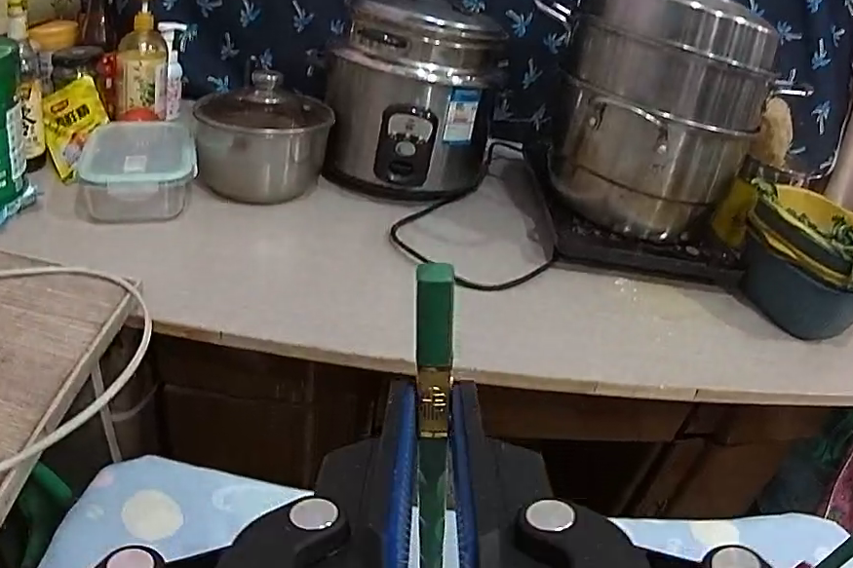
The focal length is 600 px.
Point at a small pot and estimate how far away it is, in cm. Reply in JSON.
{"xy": [260, 136], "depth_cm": 69.6}
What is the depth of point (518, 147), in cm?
108.5
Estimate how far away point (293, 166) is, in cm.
74.4
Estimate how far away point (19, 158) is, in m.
0.586
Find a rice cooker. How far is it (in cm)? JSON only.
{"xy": [416, 97], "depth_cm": 73.7}
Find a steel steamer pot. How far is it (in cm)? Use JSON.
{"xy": [665, 97], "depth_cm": 64.7}
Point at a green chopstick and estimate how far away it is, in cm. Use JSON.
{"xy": [434, 331], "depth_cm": 11.2}
